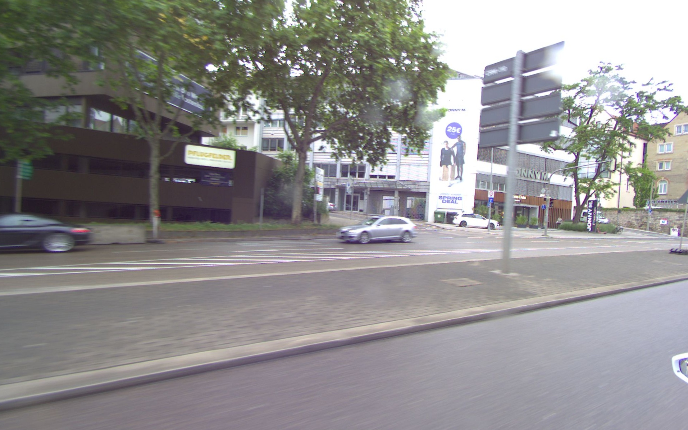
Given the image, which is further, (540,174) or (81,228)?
(540,174)

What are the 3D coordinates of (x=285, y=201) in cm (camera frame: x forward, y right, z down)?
(2767, -454, -101)

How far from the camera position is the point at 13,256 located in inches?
400

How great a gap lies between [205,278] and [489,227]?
33.6 metres

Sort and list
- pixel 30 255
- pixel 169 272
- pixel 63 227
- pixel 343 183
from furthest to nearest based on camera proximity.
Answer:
pixel 343 183, pixel 63 227, pixel 30 255, pixel 169 272

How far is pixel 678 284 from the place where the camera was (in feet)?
27.4

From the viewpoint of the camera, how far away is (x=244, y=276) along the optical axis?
656cm

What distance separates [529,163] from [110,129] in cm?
4679

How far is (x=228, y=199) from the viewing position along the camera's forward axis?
83.6ft

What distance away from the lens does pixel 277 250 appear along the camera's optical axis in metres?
13.3

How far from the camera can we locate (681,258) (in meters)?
12.8

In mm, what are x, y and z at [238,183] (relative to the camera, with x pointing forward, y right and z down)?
(25771, -7612, -2174)

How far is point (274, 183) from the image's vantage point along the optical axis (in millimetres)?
27940

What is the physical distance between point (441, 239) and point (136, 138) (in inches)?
792

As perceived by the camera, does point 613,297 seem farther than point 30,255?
No

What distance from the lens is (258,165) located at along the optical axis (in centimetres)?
2692

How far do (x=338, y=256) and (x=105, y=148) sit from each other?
18.8 meters

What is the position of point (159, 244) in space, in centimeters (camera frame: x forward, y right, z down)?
(1477, -765, 118)

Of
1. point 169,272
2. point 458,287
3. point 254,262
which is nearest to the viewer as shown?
point 458,287

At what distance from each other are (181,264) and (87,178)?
17303 mm

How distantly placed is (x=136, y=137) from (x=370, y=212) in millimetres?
28727

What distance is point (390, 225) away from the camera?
63.9 ft

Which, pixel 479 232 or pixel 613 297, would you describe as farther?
pixel 479 232
